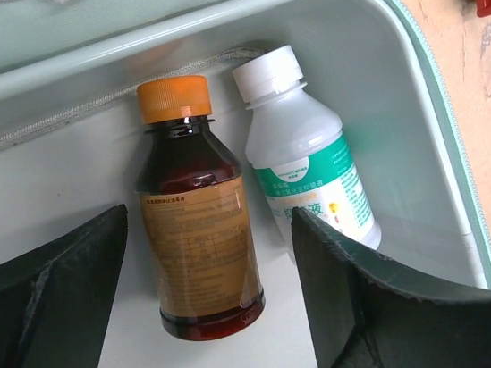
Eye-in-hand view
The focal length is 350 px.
Prompt: How far should the hand move laterally to line up with the amber bottle at (189, 187)?
Response: left by 0.005 m

